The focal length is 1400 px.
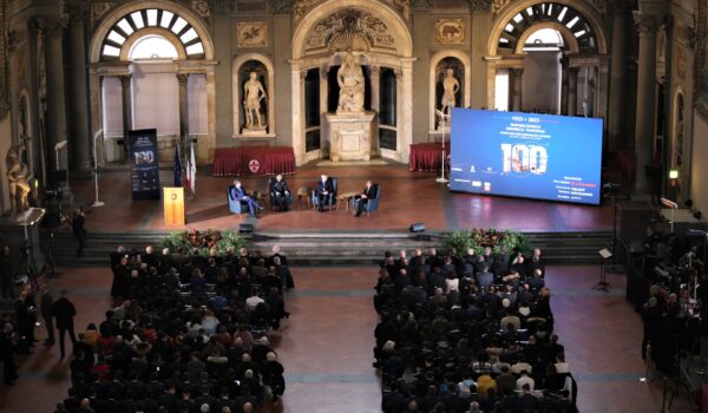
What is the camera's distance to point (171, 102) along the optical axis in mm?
49969

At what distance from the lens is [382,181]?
45.9m

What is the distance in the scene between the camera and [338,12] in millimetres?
47906

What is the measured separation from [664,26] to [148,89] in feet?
61.3

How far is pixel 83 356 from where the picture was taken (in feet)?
90.7

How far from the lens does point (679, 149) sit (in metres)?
40.4

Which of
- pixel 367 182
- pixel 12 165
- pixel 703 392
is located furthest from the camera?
pixel 367 182

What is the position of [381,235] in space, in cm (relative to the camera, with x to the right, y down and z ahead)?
(76, 79, 3841)

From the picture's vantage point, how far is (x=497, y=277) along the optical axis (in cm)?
3288

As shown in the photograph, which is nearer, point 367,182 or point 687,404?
point 687,404

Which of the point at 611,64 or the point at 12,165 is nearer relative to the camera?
the point at 12,165

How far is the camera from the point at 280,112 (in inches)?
1892

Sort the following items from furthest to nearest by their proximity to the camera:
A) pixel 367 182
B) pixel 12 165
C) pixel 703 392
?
pixel 367 182
pixel 12 165
pixel 703 392

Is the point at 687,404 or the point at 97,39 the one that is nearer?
the point at 687,404

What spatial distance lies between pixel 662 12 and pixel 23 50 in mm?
18420

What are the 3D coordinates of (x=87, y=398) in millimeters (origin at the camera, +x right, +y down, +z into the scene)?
(-4610, 3322, 24234)

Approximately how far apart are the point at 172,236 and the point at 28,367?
754 cm

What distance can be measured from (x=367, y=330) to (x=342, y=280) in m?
4.54

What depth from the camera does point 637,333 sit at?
3148cm

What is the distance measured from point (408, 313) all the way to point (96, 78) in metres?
22.3

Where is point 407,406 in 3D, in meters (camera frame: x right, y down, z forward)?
(0.93, 3.45, 24.16)

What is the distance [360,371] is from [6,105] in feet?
46.6

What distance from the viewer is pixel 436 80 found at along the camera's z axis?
48250 mm
